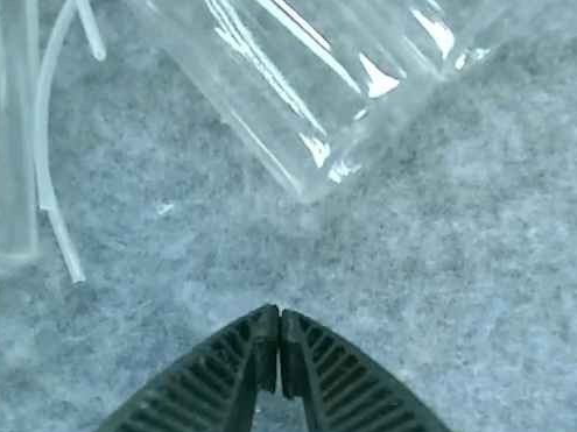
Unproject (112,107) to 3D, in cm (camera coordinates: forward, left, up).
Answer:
(15.2, 4.9, 3.0)

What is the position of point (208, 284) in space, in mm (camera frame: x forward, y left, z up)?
(140, 21, -18)

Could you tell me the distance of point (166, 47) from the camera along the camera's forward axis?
15.2 cm

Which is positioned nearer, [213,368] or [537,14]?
[213,368]

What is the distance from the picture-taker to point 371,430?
8.7cm

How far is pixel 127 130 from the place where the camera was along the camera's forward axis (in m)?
0.150

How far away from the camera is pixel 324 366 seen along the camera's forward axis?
106mm

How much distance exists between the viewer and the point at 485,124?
136 mm

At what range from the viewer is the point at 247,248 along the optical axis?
140 mm

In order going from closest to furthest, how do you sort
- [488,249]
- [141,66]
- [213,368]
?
[213,368]
[488,249]
[141,66]

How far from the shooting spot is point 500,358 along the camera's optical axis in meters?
0.126

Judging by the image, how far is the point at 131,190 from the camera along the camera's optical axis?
147 mm

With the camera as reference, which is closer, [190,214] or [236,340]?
[236,340]

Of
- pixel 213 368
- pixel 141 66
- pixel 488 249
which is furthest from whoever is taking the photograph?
pixel 141 66

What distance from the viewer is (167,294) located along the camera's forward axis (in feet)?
0.462

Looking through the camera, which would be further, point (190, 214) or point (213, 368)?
point (190, 214)

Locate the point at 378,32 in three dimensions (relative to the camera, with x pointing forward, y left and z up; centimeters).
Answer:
(14.4, -2.5, 5.0)

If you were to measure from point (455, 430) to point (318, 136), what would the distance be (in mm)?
82

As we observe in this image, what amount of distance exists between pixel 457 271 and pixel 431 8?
7.2 cm

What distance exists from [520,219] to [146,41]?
114mm

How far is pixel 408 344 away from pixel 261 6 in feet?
0.330

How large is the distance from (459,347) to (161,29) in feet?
0.390

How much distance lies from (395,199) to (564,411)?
0.215 ft
